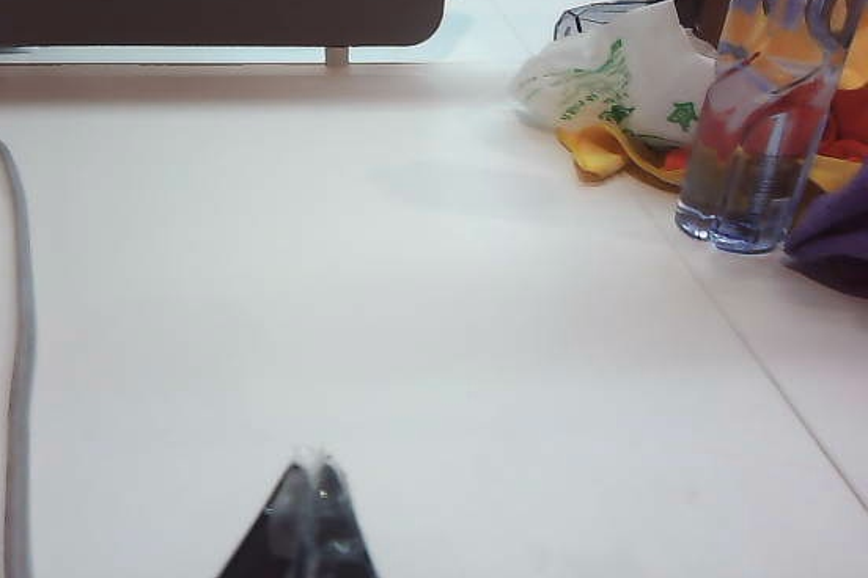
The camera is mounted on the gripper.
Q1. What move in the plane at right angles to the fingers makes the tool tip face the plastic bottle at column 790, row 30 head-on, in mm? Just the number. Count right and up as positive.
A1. [+213, +17]

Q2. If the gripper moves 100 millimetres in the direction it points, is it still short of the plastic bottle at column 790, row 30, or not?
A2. yes

